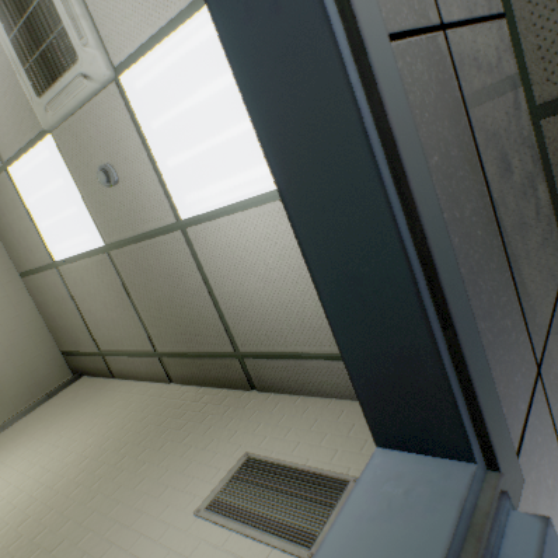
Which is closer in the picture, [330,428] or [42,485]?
[330,428]

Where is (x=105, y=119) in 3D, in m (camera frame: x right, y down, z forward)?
(-1.15, -1.06, 2.86)

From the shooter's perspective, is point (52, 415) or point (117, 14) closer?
point (117, 14)

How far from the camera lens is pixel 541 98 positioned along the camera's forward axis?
1.57m

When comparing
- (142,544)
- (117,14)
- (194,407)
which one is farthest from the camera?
(194,407)

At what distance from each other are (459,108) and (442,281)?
507mm

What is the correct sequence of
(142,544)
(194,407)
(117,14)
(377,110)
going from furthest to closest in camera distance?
1. (194,407)
2. (117,14)
3. (142,544)
4. (377,110)

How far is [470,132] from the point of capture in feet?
3.58

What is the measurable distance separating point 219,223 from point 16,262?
3.23 meters

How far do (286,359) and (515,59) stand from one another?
2.00 meters

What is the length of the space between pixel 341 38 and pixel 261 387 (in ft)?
9.12

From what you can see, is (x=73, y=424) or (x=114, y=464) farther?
(x=73, y=424)

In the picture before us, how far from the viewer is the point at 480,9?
4.28 ft

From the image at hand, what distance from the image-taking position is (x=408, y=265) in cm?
74

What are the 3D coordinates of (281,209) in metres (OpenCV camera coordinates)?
(0.00, -0.38, 2.39)

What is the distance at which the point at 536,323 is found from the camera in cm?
133

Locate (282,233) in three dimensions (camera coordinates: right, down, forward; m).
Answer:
(0.01, -0.26, 2.46)

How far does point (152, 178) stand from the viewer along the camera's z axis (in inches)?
113

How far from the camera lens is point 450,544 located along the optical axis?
2.38ft

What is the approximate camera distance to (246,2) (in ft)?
2.26

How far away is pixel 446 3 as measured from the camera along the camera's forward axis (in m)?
1.08

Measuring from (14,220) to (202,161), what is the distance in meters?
2.81

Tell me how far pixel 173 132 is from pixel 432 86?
195 centimetres
